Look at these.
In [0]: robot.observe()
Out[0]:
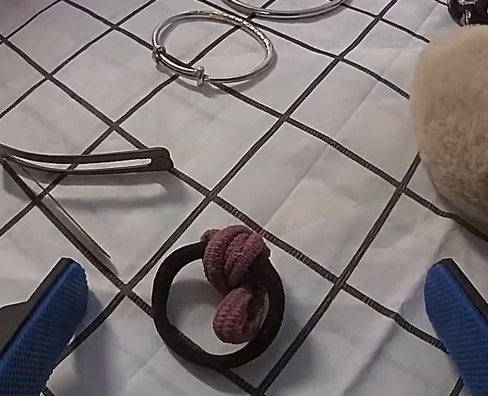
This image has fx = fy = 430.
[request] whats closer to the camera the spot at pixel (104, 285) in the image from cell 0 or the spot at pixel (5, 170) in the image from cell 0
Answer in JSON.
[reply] {"value": "spot at pixel (104, 285) in the image from cell 0"}
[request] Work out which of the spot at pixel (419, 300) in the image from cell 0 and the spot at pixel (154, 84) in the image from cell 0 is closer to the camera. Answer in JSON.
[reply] {"value": "spot at pixel (419, 300) in the image from cell 0"}
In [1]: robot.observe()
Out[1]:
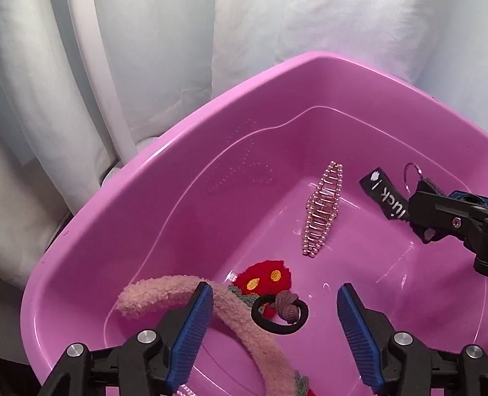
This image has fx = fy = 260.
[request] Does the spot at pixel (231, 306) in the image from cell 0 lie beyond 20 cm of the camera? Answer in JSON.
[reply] {"value": false}
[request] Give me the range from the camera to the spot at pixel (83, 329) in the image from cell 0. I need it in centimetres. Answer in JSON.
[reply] {"value_cm": 11.2}
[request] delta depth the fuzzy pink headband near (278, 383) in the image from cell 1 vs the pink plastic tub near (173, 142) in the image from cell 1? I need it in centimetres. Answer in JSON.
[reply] {"value_cm": 2.4}
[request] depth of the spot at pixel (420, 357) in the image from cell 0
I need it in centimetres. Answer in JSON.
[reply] {"value_cm": 10.6}
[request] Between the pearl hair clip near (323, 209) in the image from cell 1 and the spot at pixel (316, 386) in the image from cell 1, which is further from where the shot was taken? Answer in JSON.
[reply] {"value": "pearl hair clip near (323, 209) in the image from cell 1"}
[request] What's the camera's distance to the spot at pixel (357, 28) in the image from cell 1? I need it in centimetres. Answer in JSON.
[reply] {"value_cm": 19.9}
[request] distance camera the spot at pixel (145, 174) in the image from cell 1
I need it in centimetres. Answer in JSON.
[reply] {"value_cm": 14.2}
